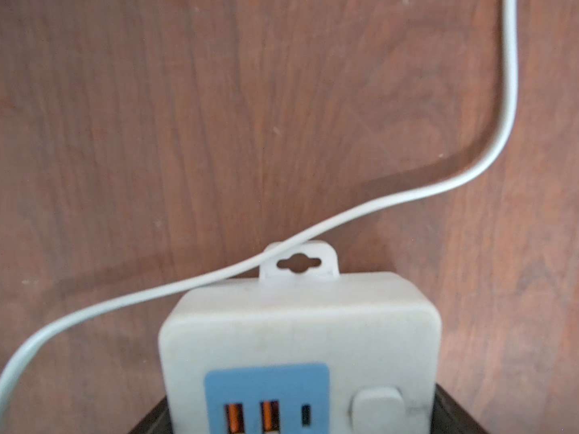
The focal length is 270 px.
Q1. sideways and vertical correction to aim the gripper at the power strip at pixel (298, 360)? [meters] Digits only. Positive means left and down.
A1. 0.003, -0.033

